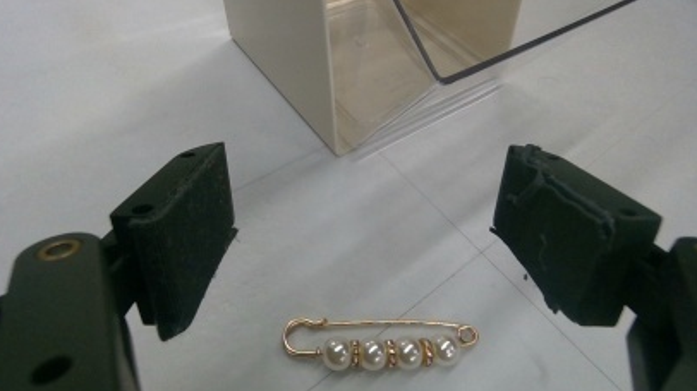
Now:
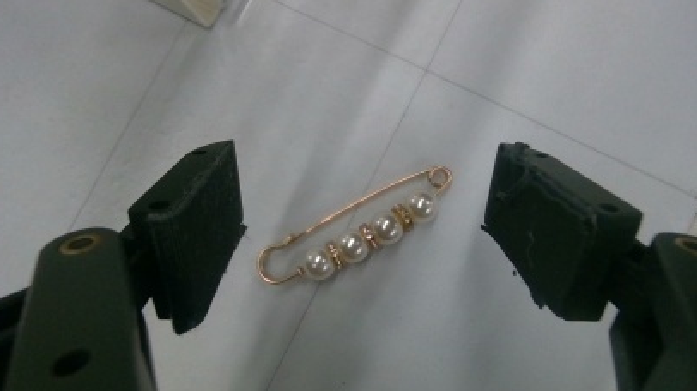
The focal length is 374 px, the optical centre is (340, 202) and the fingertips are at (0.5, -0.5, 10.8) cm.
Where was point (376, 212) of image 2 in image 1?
[404, 335]
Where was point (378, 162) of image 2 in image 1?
[419, 300]
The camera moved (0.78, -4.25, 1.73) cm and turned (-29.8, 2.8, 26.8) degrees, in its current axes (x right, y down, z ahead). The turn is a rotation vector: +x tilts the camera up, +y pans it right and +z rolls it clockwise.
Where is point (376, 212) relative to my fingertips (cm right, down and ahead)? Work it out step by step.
Match in image 1: (404, 335)
Lens distortion: small
Corrected for the turn = (404, 335) rotated by (29.8, -2.8, -26.8) degrees = (391, 104)
Shift in y = 104 − 212 = -108 px
Pixels from centre = 104 − 202 = -98 px
Depth = (focal length × move down − pixels from centre × move ahead) / shift = (374 × (-4.25) − (-98) × 1.73) / (-108) = (-1589.5 − (-169.54)) / (-108) = -1419.96 / (-108) = 13.1 cm
Right of the camera = (x − centre x) × depth / focal length = (376 − 340) × 13.1 / 374 = 1.3 cm
Down from the camera = (y − centre y) × depth / focal length = (212 − 202) × 13.1 / 374 = 0.4 cm
Offset = (right, down, depth) − fingertips = (1.3, 0.4, 13.1) − (0.5, -0.5, 10.8) = (0.8, 0.9, 2.3) cm
Would closing now pinch that exact spot? no
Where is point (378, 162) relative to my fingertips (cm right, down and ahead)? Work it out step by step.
Match in image 1: (419, 300)
Lens distortion: small
Corrected for the turn = (419, 300) rotated by (29.8, -2.8, -26.8) degrees = (392, 65)
Shift in y = 65 − 162 = -97 px
Pixels from centre = 65 − 202 = -137 px
Depth = (focal length × move down − pixels from centre × move ahead) / shift = (374 × (-4.25) − (-137) × 1.73) / (-97) = (-1589.5 − (-237.01)) / (-97) = -1352.49 / (-97) = 13.9 cm
Right of the camera = (x − centre x) × depth / focal length = (378 − 340) × 13.9 / 374 = 1.4 cm
Down from the camera = (y − centre y) × depth / focal length = (162 − 202) × 13.9 / 374 = -1.5 cm
Offset = (right, down, depth) − fingertips = (1.4, -1.5, 13.9) − (0.5, -0.5, 10.8) = (0.9, -1.0, 3.1) cm
Would closing now pinch that exact spot? no
